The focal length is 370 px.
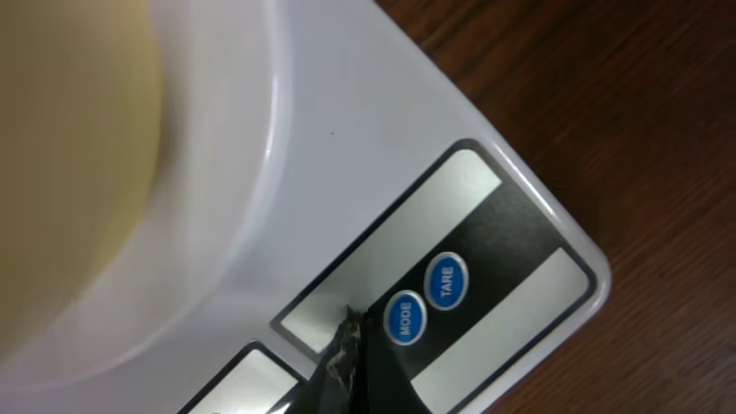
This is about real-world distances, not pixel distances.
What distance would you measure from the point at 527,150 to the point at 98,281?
4.45 inches

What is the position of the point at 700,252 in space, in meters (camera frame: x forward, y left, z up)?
(0.111, -0.100, -0.013)

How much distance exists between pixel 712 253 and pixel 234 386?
0.144 m

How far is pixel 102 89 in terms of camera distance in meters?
0.072

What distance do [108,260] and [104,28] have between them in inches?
1.81

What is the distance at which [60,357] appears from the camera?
83mm

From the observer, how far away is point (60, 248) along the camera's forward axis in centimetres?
7.7

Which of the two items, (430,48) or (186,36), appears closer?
(186,36)

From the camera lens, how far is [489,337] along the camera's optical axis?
0.100m

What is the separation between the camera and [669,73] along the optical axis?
106 mm

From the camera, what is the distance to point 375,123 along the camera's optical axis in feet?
0.291

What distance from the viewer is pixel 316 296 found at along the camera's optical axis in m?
0.095

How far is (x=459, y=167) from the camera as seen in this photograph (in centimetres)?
9.0

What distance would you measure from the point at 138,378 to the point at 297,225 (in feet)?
0.195

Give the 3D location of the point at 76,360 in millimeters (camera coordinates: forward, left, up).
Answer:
(84, 66, -35)

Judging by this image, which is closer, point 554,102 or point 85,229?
point 85,229

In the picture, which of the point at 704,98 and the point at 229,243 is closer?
the point at 229,243

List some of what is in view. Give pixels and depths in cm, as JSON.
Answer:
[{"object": "blue MODE button", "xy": [404, 319], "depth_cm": 9.7}, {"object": "blue TARE button", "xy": [446, 282], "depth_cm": 9.6}]
